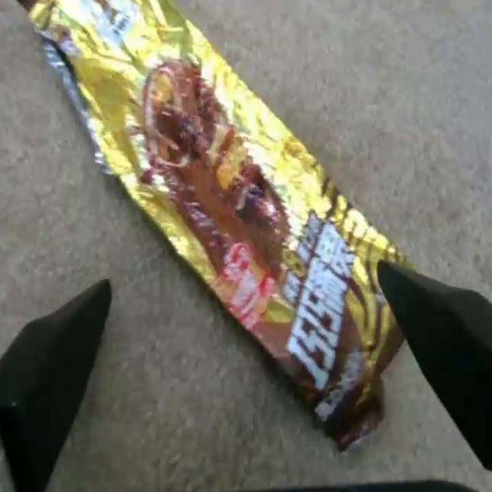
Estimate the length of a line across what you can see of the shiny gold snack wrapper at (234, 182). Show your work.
True span ≈ 6.9 cm
Edges: (168, 239), (292, 134)
Span in pixels = √((292 − 168)² + (239 − 134)²) = 162 px
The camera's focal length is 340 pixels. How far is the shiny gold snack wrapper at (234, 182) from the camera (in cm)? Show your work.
Distance = focal length × true span ÷ span in pixels = 340 × 6.9 ÷ 162 = 14.5 cm
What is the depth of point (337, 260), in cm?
14.0
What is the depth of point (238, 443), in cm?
11.6
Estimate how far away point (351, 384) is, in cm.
12.3
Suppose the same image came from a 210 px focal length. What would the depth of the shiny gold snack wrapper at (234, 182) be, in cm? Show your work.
Distance = focal length × true span ÷ span in pixels = 210 × 6.9 ÷ 162 = 8.9 cm
